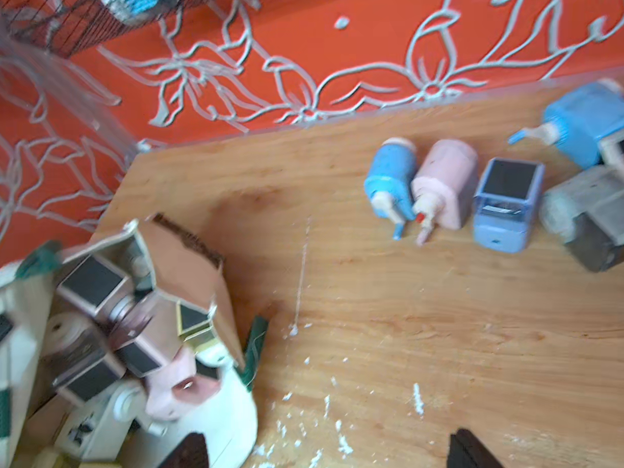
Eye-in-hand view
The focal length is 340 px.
Need depth of pixel (55, 340) from the camera.
394 mm
how far between pixel (55, 340) and pixel (312, 321)
292 mm
Report the depth value at pixel (440, 222).
419 mm
Which one is farther, camera-wise: pixel (378, 109) or pixel (519, 211)?
pixel (378, 109)
